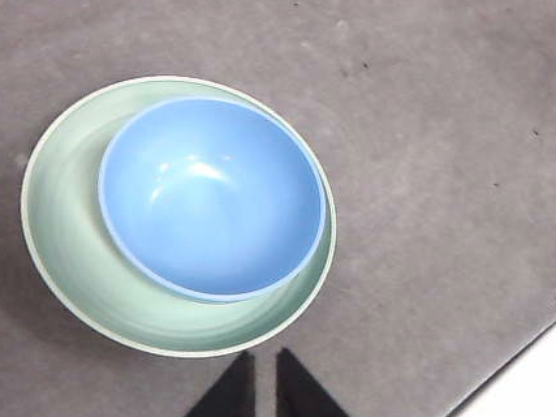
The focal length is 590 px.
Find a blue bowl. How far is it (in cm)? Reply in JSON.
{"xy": [211, 200], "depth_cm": 39.3}
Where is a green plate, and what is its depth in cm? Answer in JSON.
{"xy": [68, 252], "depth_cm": 33.2}
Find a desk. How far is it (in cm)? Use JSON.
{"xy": [466, 108], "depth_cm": 51.8}
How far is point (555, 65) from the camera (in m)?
0.58
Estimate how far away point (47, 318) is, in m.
0.35
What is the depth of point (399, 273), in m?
0.43
